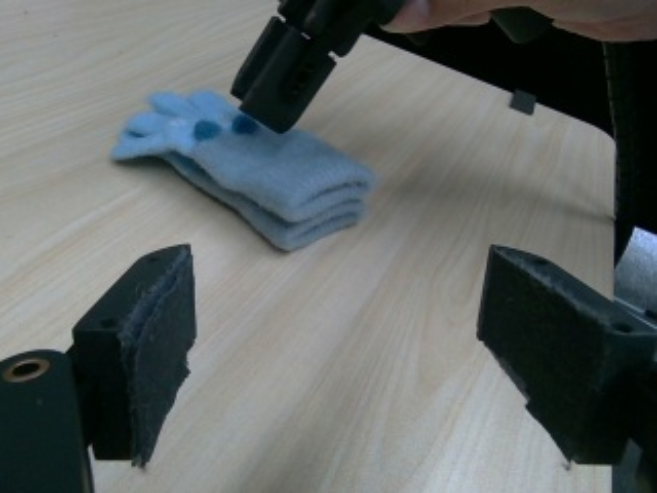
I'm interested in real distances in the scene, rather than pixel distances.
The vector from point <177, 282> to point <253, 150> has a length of 0.13 meters.
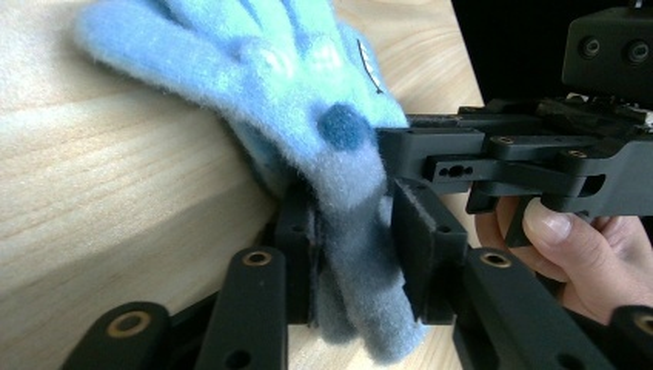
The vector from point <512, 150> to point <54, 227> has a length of 0.13 meters.
